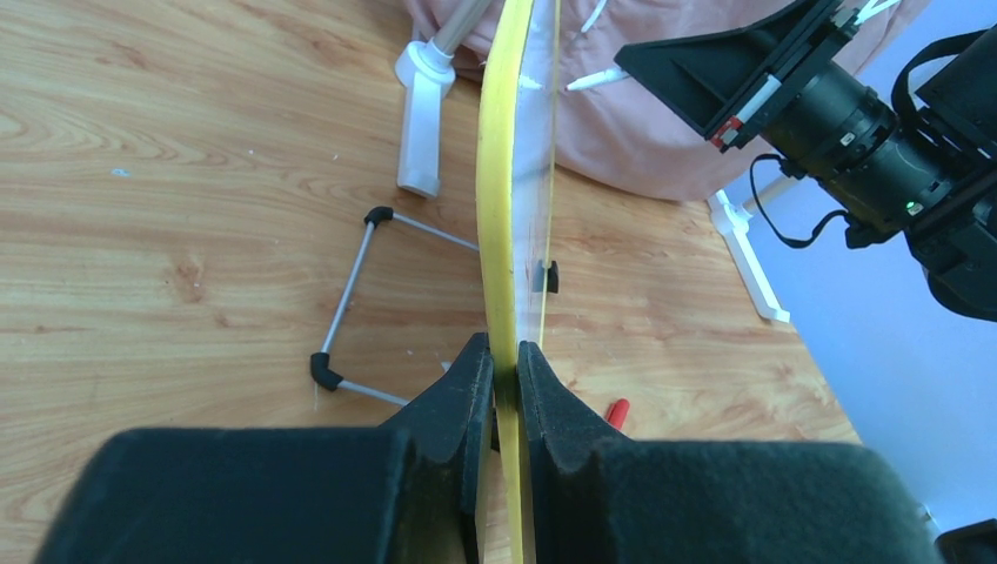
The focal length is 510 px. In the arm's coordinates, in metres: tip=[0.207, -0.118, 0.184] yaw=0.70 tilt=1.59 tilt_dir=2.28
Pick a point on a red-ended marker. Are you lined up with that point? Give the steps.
Red-ended marker: at (621, 410)
Going straight down, the gripper lands at: (321, 509)
Offset right in the picture ≈ 0.223 m
Offset up in the picture ≈ 0.119 m
Picture right, in the arm's axes = (cos(yaw), sin(yaw)) = (cos(0.70), sin(0.70)) = (0.765, 0.644)
Picture up, in the arm's axes = (-sin(yaw), cos(yaw)) = (-0.644, 0.765)
Move = offset right × picture right + offset up × picture up = 0.223 × (0.765, 0.644) + 0.119 × (-0.644, 0.765) = (0.094, 0.235) m
Target = tip + move = (0.207, -0.118) + (0.094, 0.235) = (0.301, 0.117) m
Length of the move = √(0.094² + 0.235²) = 0.253 m
Lined up (within 0.02 m)? 0.253 ≥ 0.02, so no
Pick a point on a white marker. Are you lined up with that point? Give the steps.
White marker: at (614, 73)
Going straight down, the gripper lands at: (321, 509)
Offset right in the picture ≈ 0.081 m
Offset up in the picture ≈ 0.255 m
Picture right, in the arm's axes = (cos(yaw), sin(yaw)) = (cos(0.70), sin(0.70)) = (0.765, 0.644)
Picture up, in the arm's axes = (-sin(yaw), cos(yaw)) = (-0.644, 0.765)
Move = offset right × picture right + offset up × picture up = 0.081 × (0.765, 0.644) + 0.255 × (-0.644, 0.765) = (-0.102, 0.247) m
Target = tip + move = (0.207, -0.118) + (-0.102, 0.247) = (0.105, 0.129) m
Length of the move = √((-0.102)² + 0.247²) = 0.267 m
Lined up (within 0.02 m)? 0.267 ≥ 0.02, so no
